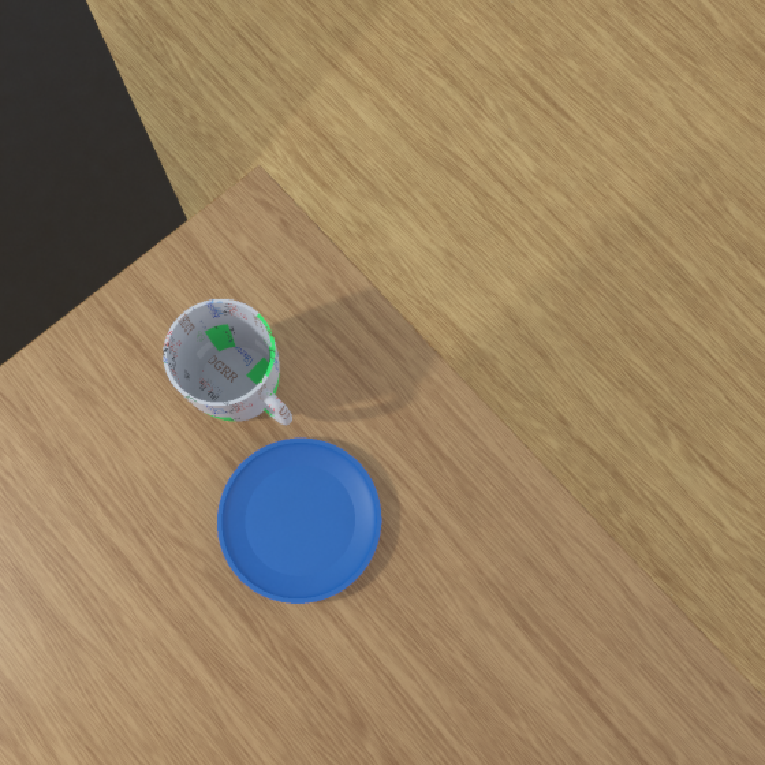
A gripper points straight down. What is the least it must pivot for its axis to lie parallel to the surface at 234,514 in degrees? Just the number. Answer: 67
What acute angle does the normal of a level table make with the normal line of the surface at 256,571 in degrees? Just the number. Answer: 24
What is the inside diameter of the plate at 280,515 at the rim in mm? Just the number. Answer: 133
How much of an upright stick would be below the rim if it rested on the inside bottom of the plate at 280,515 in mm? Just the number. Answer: 10
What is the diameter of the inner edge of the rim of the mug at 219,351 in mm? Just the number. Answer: 82
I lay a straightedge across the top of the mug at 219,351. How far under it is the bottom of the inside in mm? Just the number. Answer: 99
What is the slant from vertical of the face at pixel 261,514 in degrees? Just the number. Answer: 90
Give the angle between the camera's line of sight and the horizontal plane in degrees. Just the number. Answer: 76
